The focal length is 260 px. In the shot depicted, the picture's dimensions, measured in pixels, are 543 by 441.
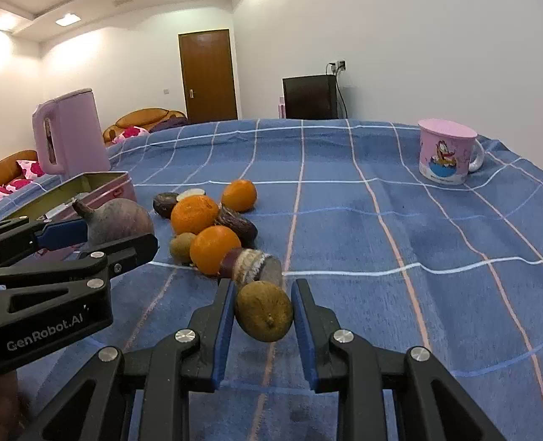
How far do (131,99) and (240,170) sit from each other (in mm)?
4232

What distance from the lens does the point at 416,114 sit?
41.59 inches

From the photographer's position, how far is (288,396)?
10.5cm

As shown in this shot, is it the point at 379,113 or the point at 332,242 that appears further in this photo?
the point at 379,113

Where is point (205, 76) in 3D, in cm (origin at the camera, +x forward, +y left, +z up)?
(379.1, 109.4, 243.6)

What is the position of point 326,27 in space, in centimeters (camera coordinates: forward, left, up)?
(146.4, -41.5, 139.8)

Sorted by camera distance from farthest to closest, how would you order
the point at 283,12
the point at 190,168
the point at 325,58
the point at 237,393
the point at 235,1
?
the point at 235,1 → the point at 283,12 → the point at 325,58 → the point at 190,168 → the point at 237,393

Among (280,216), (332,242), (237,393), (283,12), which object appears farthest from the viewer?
(283,12)

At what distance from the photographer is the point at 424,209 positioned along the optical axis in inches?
10.10

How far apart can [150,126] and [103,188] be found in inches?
148.49

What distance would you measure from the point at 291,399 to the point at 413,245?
15.8 centimetres

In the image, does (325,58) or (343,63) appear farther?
(325,58)

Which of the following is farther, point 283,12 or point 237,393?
point 283,12

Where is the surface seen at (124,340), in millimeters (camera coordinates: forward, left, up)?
(133, 93, -78)

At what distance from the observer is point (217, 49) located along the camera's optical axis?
3.64 m

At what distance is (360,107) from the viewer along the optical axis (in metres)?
1.46

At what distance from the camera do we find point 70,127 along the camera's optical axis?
40.8cm

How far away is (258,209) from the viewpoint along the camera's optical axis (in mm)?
282

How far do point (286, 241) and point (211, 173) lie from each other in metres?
0.23

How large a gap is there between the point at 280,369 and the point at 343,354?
6.5 cm

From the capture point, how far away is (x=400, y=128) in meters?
0.42

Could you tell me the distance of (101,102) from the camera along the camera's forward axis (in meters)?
3.26

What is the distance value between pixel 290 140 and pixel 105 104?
4.33 m
